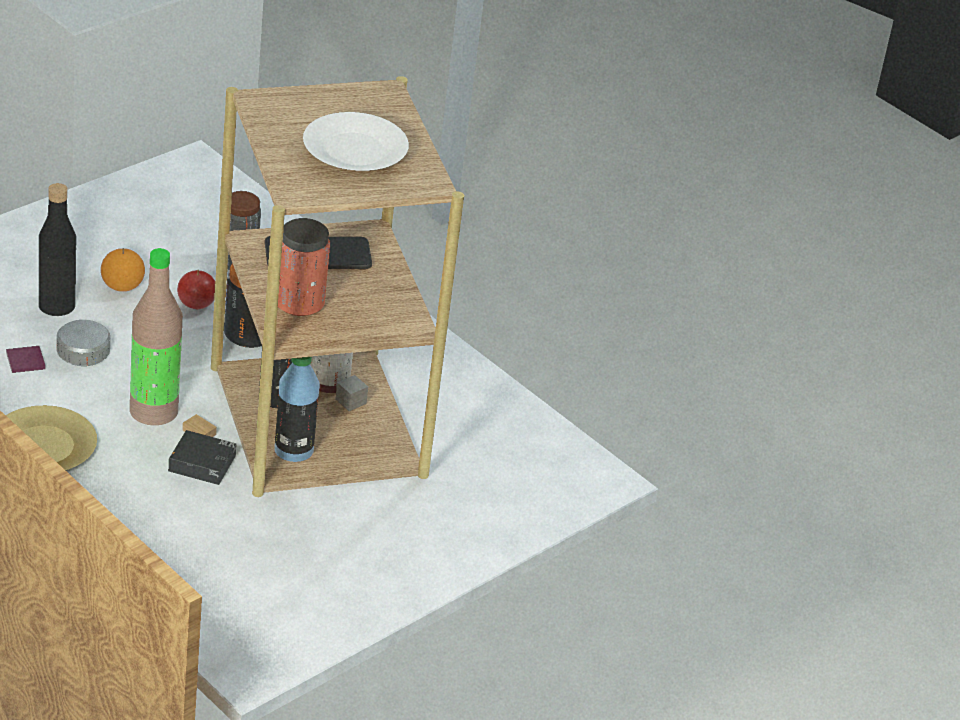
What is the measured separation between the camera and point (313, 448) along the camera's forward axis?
3.92m

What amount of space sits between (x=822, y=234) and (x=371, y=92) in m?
2.43

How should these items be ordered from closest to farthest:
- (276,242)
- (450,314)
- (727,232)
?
(276,242) → (450,314) → (727,232)

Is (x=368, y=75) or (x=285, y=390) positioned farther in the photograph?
(x=368, y=75)

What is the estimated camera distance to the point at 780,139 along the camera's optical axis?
633.9 centimetres

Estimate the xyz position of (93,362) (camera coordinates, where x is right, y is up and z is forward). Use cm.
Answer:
(-61.4, -0.4, 404.8)

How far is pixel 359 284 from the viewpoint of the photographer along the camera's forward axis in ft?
12.63

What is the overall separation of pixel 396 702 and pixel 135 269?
1.00 metres

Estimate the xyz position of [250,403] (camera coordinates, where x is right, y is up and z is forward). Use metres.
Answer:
(-0.361, -0.068, 4.005)

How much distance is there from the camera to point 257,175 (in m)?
5.96

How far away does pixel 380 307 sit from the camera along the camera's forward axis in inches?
150.04

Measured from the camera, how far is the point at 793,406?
216.15 inches

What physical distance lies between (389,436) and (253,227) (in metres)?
0.49

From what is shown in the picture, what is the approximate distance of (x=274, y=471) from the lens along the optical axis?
388.2 centimetres

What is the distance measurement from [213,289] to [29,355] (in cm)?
32.6

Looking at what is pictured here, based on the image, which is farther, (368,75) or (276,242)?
(368,75)

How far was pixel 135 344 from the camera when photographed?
3877mm
